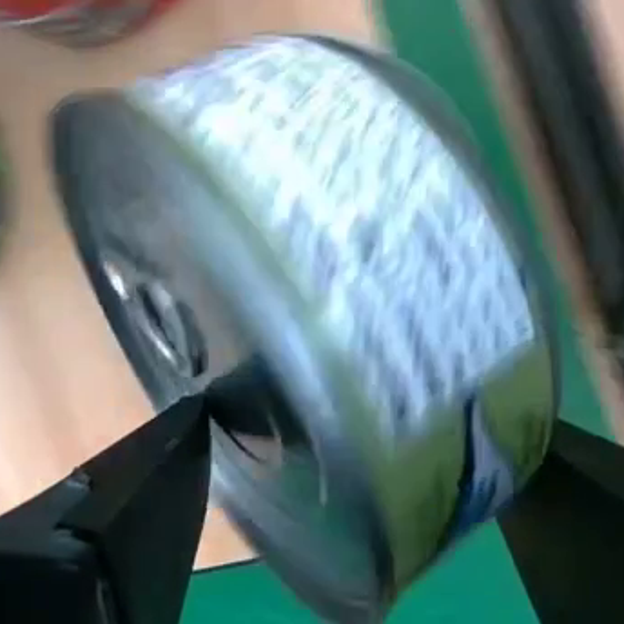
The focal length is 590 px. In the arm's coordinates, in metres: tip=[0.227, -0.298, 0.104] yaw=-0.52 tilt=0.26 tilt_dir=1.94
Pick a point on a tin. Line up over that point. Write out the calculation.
Tin: at (318, 309)
Spot straight below the gripper: (336, 425)
Error right in the image: about 0.002 m
Error up in the image: about 0.028 m
Image right, in the arm's axes = (cos(yaw), sin(yaw)) = (cos(-0.52), sin(-0.52)) = (0.868, -0.497)
Image up, in the arm's axes = (-sin(yaw), cos(yaw)) = (0.497, 0.868)
Move = error right * image right + error up * image up = 0.002 * (0.868, -0.497) + 0.028 * (0.497, 0.868) = (0.016, 0.023) m
Goal = tip + move = (0.227, -0.298) + (0.016, 0.023) = (0.243, -0.275) m
Length of the move = sqrt(0.016^2 + 0.023^2) = 0.028 m
Lined up already (within 0.02 m)? 0.028 >= 0.02, so no
